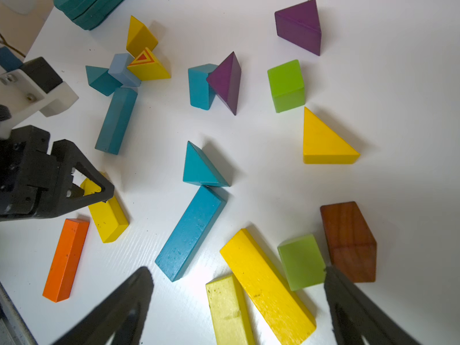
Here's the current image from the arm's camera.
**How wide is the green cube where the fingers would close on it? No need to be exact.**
Maybe 3 cm.

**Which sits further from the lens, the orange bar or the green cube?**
Probably the orange bar.

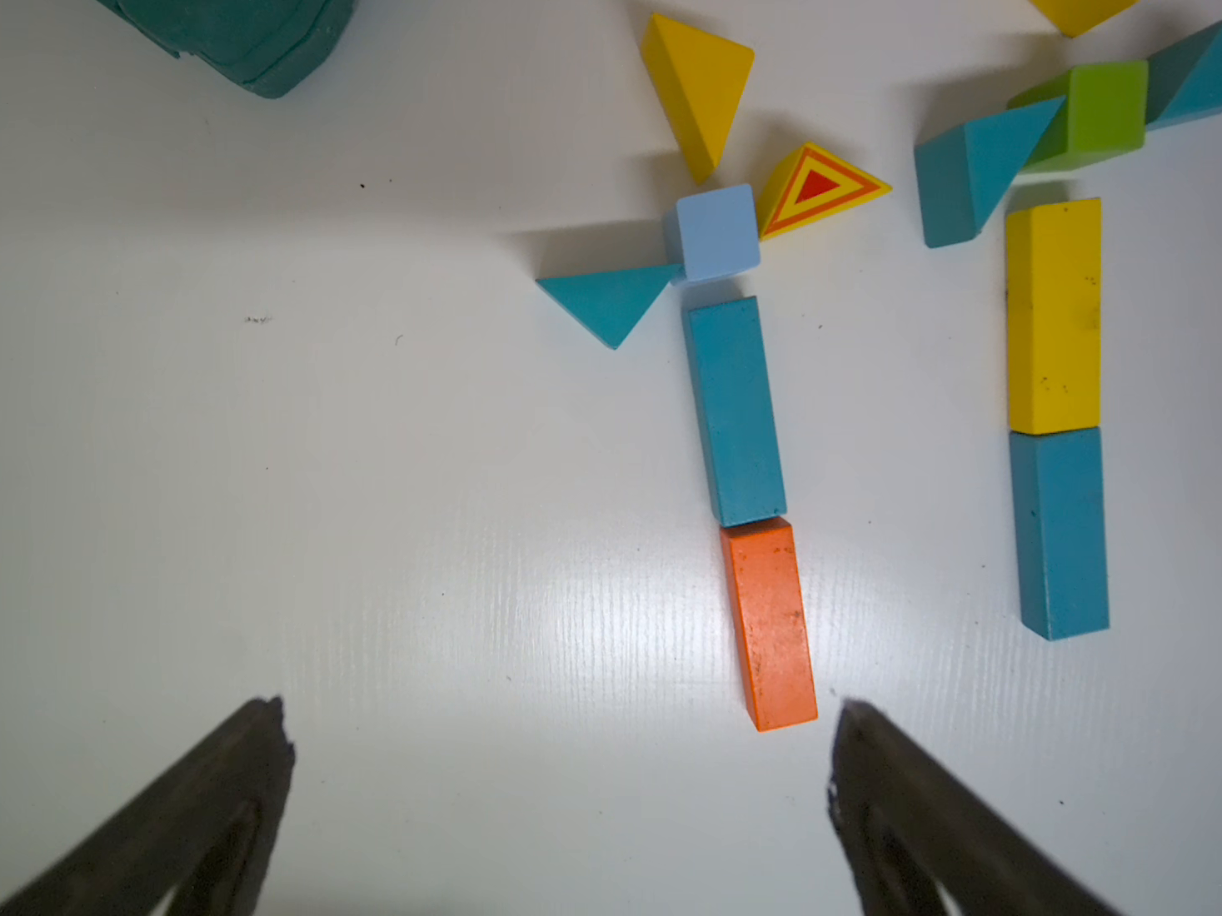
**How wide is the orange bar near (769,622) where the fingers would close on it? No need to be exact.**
Maybe 3 cm.

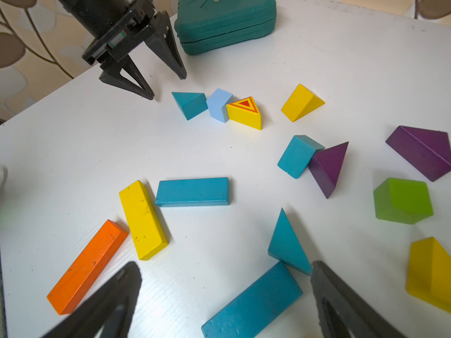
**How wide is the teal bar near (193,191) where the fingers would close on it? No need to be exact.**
Maybe 3 cm.

